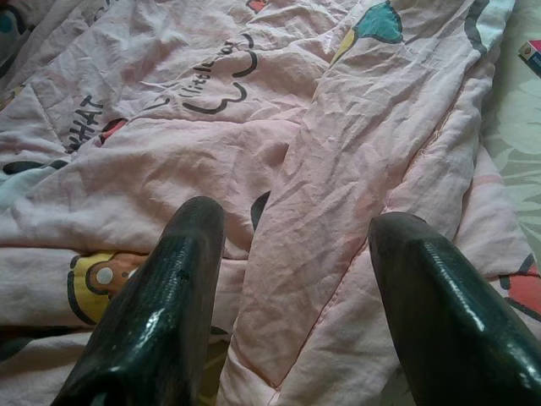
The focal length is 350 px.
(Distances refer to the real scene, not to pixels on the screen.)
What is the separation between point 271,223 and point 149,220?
0.078 meters

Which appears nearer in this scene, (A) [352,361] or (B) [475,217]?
(A) [352,361]

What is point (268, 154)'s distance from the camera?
0.239m

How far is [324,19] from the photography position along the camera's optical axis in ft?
1.090

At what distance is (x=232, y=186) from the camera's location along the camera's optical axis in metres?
0.225

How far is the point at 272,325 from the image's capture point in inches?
7.26

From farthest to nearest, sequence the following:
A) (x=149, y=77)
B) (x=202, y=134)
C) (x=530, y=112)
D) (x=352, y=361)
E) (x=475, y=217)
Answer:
(x=149, y=77)
(x=530, y=112)
(x=202, y=134)
(x=475, y=217)
(x=352, y=361)

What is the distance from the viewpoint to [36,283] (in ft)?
0.639

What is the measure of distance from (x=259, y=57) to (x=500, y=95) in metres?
0.218

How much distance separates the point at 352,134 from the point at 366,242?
74 mm

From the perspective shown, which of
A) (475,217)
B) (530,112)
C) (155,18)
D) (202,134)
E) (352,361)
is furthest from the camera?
(155,18)

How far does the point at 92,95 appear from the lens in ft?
1.101

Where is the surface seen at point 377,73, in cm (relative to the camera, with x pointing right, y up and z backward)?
(7.7, 9.3, -24.7)

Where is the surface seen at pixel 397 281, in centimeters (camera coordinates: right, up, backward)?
(3.0, -2.0, -8.2)

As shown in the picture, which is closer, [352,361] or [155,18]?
[352,361]

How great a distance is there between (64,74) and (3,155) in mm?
103

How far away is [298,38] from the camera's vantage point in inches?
12.84

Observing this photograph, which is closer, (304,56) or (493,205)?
(493,205)

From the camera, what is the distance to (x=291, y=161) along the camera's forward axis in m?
0.228

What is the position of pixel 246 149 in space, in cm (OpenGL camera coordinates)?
(-1.8, 3.6, -24.1)

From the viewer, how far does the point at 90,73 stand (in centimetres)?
34.7

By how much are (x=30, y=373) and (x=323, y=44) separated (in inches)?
12.67

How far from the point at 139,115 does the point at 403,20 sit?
0.225 m
